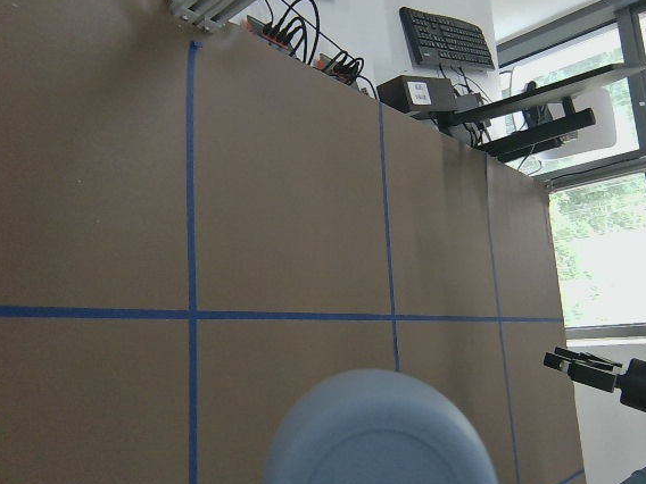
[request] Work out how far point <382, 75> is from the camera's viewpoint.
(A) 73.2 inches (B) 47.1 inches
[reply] (B) 47.1 inches
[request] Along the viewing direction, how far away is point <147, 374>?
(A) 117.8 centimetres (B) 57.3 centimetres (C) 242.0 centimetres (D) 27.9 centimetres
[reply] (B) 57.3 centimetres
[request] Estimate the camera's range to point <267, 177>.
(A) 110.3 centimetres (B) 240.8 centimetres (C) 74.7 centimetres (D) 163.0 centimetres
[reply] (C) 74.7 centimetres
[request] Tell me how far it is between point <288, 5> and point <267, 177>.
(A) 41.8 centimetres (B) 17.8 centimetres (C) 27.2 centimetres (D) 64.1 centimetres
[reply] (A) 41.8 centimetres
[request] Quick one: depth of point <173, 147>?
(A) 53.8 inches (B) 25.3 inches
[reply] (B) 25.3 inches
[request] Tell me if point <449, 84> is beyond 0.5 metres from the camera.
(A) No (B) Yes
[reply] (B) Yes
